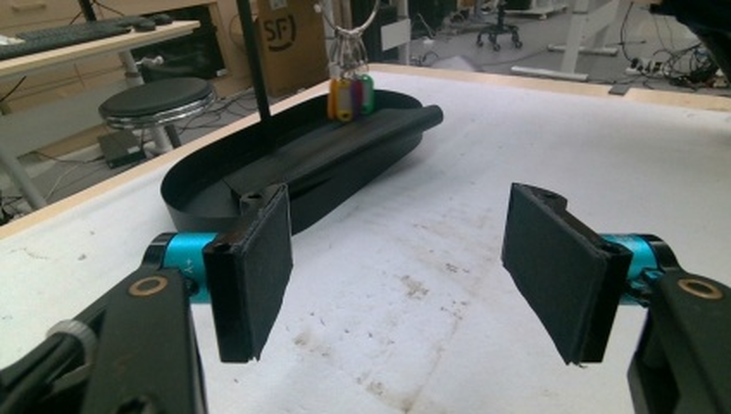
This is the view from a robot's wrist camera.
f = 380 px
Euclidean distance the surface at 409,185 to the surface at 216,73 (meters): 2.66
the surface at 409,185 distance to camera (meters): 0.34
Euclidean the surface at 566,28–the surface at 728,216 (meters): 3.81
the surface at 12,245 camera distance (meters): 0.32
sensor-to-surface at 30,107 distance (meters): 1.56
distance the surface at 599,159 to the surface at 12,245 (meters): 0.53
